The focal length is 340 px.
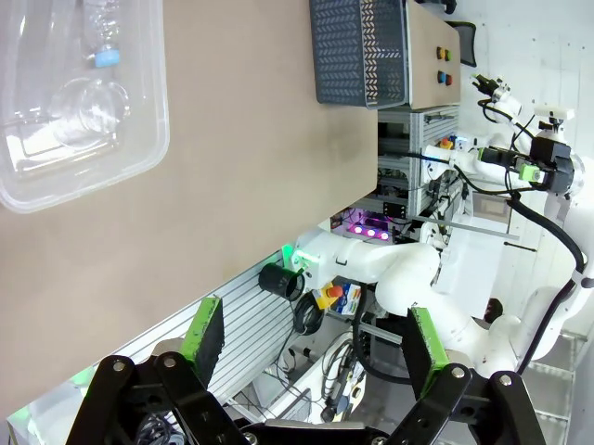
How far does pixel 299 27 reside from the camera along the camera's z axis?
611 millimetres

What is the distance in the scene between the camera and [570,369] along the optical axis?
2.452 meters

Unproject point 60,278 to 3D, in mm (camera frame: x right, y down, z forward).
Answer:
(-316, 68, 368)

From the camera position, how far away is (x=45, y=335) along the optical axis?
1.168 feet

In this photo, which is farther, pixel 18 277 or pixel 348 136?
pixel 348 136

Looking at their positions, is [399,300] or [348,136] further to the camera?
[348,136]

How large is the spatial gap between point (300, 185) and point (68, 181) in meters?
0.477

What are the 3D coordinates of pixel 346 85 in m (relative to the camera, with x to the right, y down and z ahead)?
(0.100, -0.288, 0.638)

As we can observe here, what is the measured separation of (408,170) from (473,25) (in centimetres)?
217.2

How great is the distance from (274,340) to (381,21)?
3.140ft

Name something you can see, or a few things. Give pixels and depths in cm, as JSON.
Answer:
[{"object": "bottle tub", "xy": [138, 158], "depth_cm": 42.9}, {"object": "lattice basket", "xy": [357, 51], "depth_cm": 59.0}]

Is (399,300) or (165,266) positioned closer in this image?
(165,266)

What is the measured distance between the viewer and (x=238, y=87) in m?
0.538

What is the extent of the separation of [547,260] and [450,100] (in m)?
2.047

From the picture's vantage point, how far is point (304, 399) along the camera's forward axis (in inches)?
40.47

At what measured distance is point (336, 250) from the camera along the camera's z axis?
0.910 metres

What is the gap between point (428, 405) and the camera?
7.9 cm

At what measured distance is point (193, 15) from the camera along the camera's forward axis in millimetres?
430
